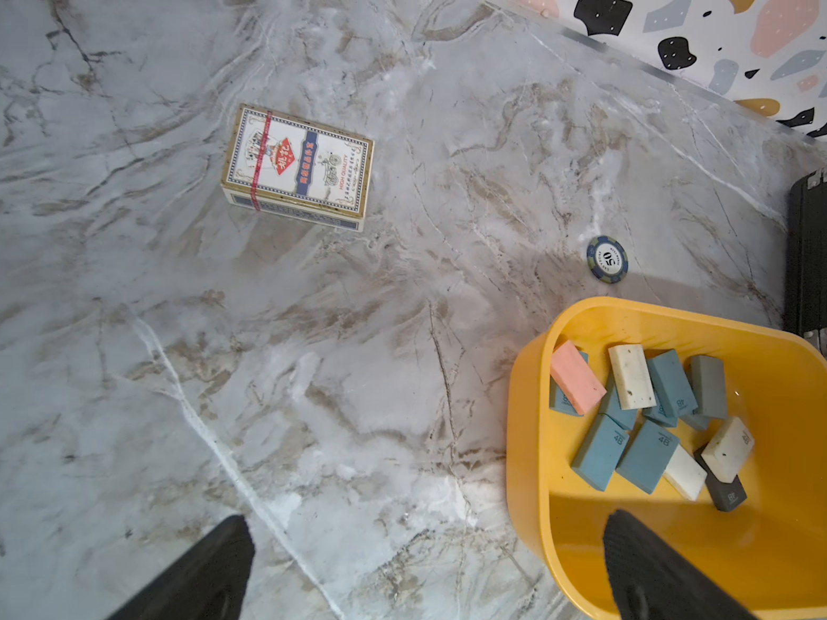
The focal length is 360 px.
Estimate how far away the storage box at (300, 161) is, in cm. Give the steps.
Real span ≈ 6.2 cm
Edge pixels: (288, 216), (310, 122)
Apparent span = √((310 − 288)² + (216 − 122)²) = 97 px
Distance from the camera = focal length × real span ÷ apparent span = 360 × 6.2 ÷ 97 = 23.0 cm
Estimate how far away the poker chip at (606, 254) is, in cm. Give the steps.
Real span ≈ 4.0 cm
Edge pixels: (603, 235), (611, 283)
Apparent span = √((611 − 603)² + (283 − 235)²) = 49 px
Distance from the camera = focal length × real span ÷ apparent span = 360 × 4.0 ÷ 49 = 29.4 cm
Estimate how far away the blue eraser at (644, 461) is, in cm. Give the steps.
Real span ≈ 4.5 cm
Edge pixels: (632, 483), (664, 429)
Apparent span = √((664 − 632)² + (483 − 429)²) = 63 px
Distance from the camera = focal length × real span ÷ apparent span = 360 × 4.5 ÷ 63 = 25.7 cm
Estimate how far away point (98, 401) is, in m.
0.20
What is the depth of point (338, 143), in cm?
24.3
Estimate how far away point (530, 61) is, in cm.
33.2
